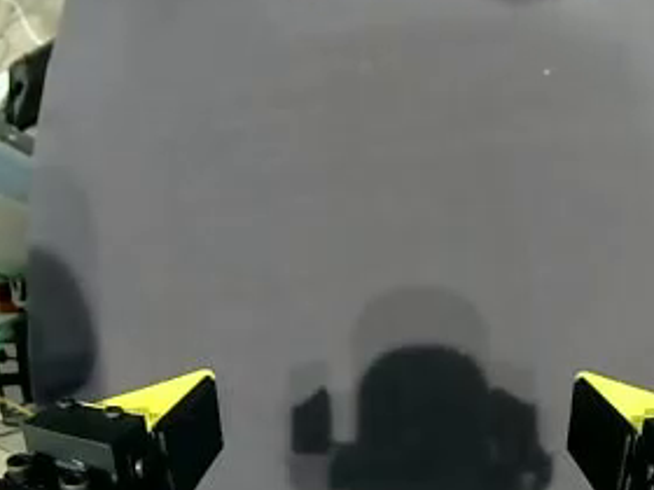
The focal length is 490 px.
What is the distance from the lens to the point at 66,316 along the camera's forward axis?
0.295 m

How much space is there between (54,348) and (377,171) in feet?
0.798

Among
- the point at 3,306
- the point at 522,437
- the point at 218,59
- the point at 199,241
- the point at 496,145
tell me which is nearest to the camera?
the point at 522,437

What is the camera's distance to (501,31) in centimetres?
27.0

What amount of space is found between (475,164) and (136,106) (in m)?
0.226

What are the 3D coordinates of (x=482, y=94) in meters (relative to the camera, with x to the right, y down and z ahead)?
(0.089, -0.087, 0.265)

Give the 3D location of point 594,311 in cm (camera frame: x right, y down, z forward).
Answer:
(14.0, 3.8, 23.2)

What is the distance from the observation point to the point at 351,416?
249mm

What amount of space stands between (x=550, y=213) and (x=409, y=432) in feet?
0.459

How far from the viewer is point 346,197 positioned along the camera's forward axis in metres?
0.270

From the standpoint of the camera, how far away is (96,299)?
0.291 meters

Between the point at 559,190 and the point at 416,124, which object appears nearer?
the point at 559,190

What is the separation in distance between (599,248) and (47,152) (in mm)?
374

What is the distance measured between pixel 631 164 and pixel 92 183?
342mm

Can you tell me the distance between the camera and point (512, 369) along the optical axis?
0.237 meters

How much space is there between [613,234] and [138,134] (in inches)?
11.78

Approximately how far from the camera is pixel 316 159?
0.912 ft

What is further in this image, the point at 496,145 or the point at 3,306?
the point at 3,306

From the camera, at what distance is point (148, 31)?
1.062ft

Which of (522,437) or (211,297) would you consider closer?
(522,437)

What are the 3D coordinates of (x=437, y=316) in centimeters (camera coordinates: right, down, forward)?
(5.7, 3.8, 24.9)

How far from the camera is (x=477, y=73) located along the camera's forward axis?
268 millimetres

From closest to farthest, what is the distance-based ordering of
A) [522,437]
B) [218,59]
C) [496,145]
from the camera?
[522,437], [496,145], [218,59]
